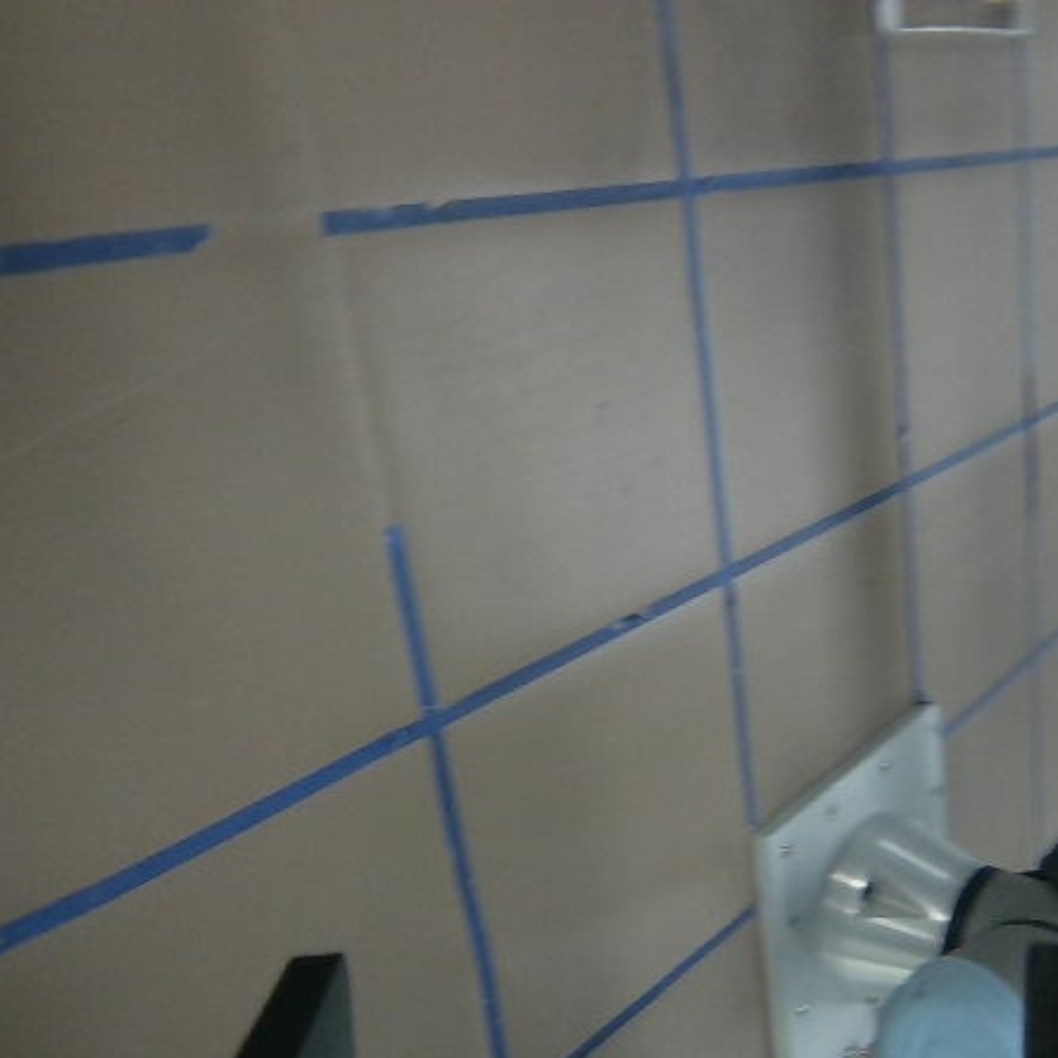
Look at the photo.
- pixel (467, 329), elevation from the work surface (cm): 0.0
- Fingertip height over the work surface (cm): 32.3
